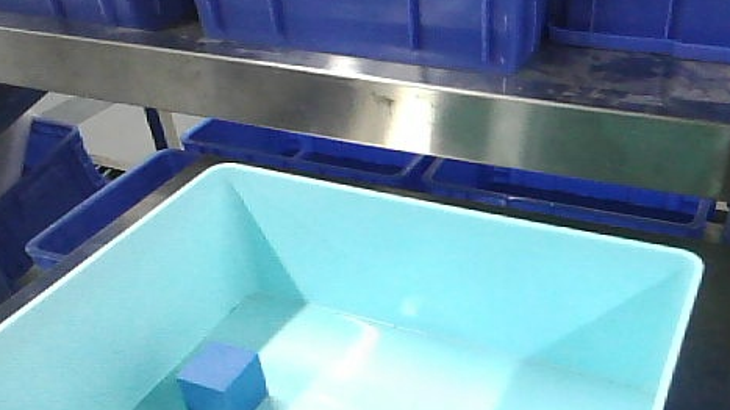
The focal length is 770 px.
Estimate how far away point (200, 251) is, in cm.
50.5
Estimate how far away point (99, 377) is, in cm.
44.4
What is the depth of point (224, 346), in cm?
45.7
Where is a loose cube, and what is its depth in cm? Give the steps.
Location: (222, 384)
Opposite edges: (182, 371), (265, 398)
Size in pixels = sqrt((265 - 182)**2 + (398 - 371)**2) = 87 px
True size ~ 5.2 cm
Depth = focal length * true size / size in pixels = 770 * 5.2 / 87 = 46.0 cm
